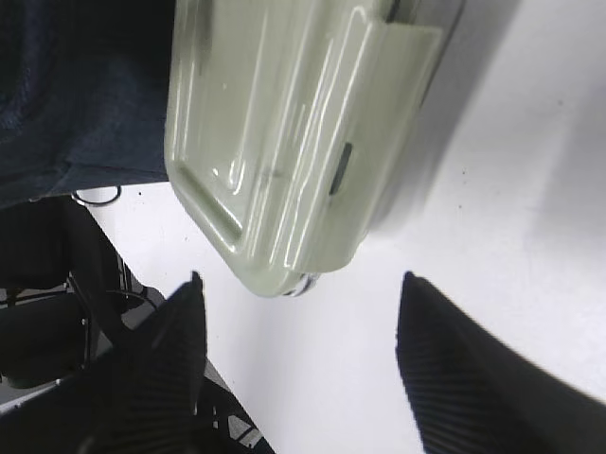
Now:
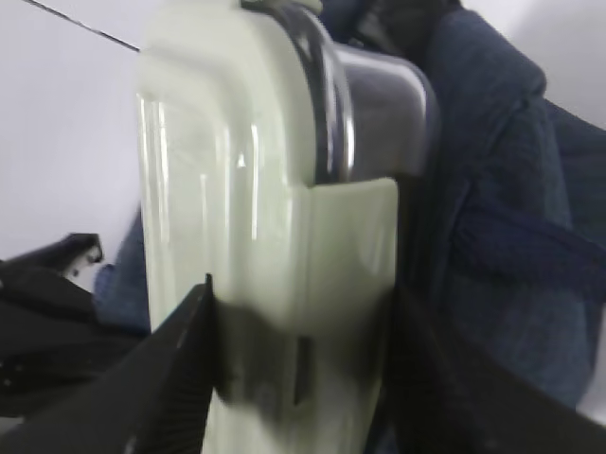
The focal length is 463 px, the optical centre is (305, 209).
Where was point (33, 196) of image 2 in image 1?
out of view
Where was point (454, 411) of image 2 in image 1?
on the gripper
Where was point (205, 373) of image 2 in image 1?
on the gripper
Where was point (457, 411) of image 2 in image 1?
on the gripper
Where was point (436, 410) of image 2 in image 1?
on the gripper
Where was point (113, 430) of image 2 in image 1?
on the gripper
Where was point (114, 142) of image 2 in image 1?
out of view
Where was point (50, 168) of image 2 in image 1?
out of view
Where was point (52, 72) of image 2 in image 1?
out of view
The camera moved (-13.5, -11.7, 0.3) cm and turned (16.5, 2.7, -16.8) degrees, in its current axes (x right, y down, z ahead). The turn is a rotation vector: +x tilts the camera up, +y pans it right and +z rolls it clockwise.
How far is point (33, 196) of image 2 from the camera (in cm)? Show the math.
Same point in image 1: out of view, so can't triangulate
Depth ≈ 60.2 cm
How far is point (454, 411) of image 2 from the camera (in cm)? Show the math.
Same point in image 1: it moves with the camera, so can't triangulate
Depth ≈ 6.7 cm
